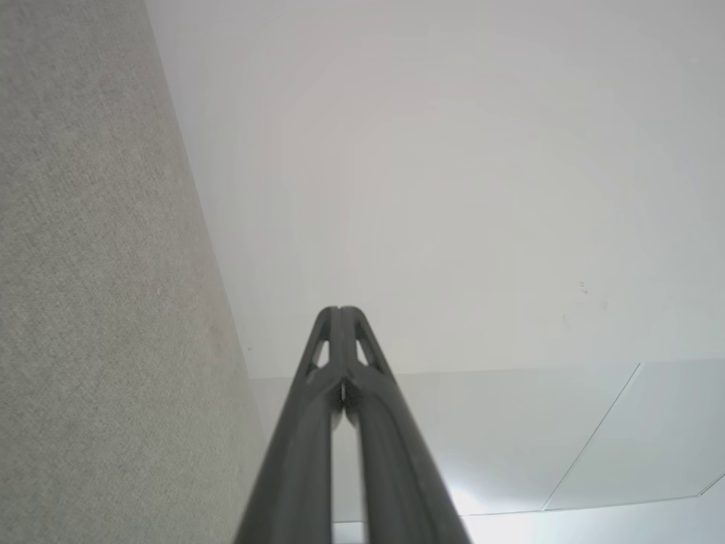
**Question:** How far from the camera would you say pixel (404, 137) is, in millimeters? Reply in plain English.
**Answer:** From where the picture was taken, pixel (404, 137) is about 377 millimeters away.

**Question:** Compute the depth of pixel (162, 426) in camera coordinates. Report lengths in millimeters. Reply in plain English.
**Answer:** Looking through the camera, pixel (162, 426) is about 256 millimeters away.

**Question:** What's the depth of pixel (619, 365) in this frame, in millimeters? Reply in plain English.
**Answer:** The estimated depth of pixel (619, 365) from the camera is 603 millimeters.

